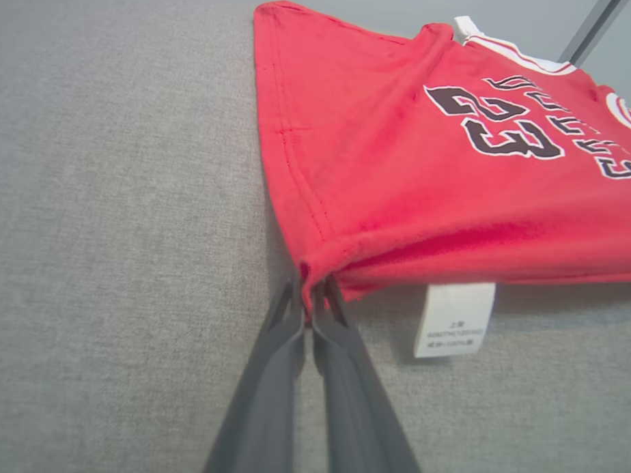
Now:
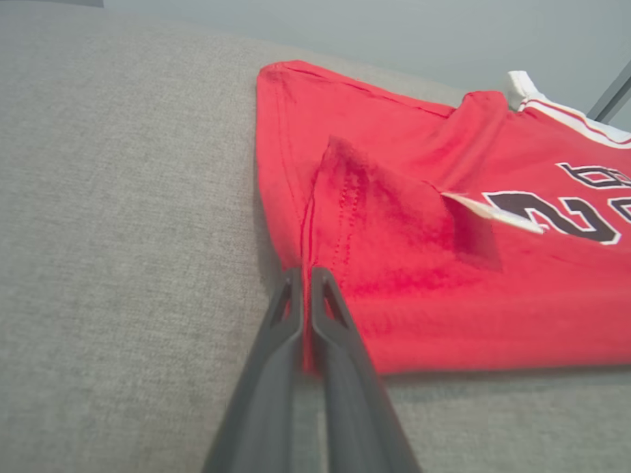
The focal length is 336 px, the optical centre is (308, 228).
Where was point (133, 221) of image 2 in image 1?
[167, 104]
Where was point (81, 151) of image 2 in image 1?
[120, 64]
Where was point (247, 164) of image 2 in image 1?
[245, 74]
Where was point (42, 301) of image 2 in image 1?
[114, 144]
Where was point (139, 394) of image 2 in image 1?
[187, 190]
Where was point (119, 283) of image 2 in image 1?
[164, 136]
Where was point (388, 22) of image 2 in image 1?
out of view
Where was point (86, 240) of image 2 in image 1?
[136, 113]
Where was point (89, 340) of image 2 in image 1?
[150, 163]
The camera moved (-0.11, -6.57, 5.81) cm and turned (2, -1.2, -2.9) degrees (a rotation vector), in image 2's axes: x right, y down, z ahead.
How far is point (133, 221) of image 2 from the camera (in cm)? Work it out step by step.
In image 1: (167, 104)
Lens distortion: small
With the camera's turn undone = (167, 104) rotated by (-2, 1.2, 2.9) degrees = (183, 111)
Parallax in y = 111 - 221 = -110 px
Pixels from centre = 111 - 228 = -117 px
Depth = (focal length × move down - pixels from centre × move ahead) / parallax = (336 × (-6.57) - (-117) × 5.81) / (-110) = (-2207.52 - (-679.77)) / (-110) = -1527.75 / (-110) = 13.9 cm
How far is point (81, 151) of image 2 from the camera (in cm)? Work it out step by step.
In image 1: (120, 64)
Lens distortion: small
With the camera's turn undone = (120, 64) rotated by (-2, 1.2, 2.9) degrees = (140, 71)
Parallax in y = 71 - 151 = -80 px
Pixels from centre = 71 - 228 = -157 px
Depth = (focal length × move down - pixels from centre × move ahead) / parallax = (336 × (-6.57) - (-157) × 5.81) / (-80) = (-2207.52 - (-912.17)) / (-80) = -1295.35 / (-80) = 16.2 cm
